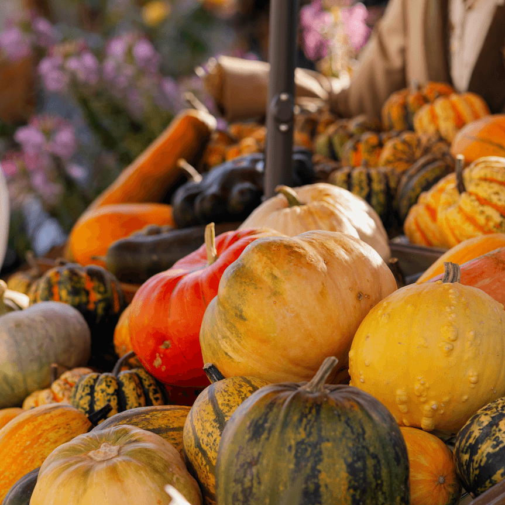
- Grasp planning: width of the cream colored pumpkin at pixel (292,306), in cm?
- 22.1 cm
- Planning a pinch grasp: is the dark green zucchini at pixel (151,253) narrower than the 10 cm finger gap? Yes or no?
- yes
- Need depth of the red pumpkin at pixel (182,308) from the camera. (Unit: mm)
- 1223 mm
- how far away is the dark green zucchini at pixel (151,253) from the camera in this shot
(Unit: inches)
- 70.8 in
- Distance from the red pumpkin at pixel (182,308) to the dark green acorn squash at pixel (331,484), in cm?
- 44.2 cm
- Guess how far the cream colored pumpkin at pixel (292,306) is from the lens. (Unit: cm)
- 104.6 cm
